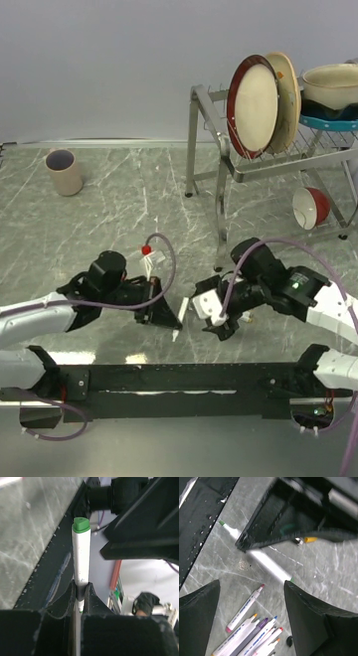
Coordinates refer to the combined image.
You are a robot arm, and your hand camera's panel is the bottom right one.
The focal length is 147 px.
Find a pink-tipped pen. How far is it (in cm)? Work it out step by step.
Location: (245, 608)
Edge pixels: (226, 631), (263, 585)
Apparent span = √((263 − 226)² + (631 − 585)²) = 59 px
Physical span ≈ 11.3 cm
Distance from the camera = focal length × physical span ÷ apparent span = 147 × 11.3 ÷ 59 = 28.2 cm
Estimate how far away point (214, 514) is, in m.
0.279
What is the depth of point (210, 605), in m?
0.118
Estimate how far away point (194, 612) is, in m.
0.090
